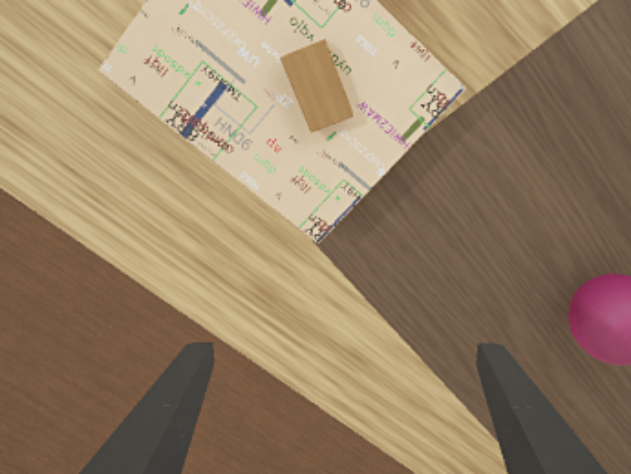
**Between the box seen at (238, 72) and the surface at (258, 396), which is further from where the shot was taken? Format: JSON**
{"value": "surface at (258, 396)"}

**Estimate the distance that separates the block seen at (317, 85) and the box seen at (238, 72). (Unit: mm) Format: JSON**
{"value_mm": 50}

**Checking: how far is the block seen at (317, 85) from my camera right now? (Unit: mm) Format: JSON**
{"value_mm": 302}

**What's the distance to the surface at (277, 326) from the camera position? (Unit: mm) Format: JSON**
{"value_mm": 441}

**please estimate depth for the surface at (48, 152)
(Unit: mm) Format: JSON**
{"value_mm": 389}

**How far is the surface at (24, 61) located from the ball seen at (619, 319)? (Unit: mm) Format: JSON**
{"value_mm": 440}

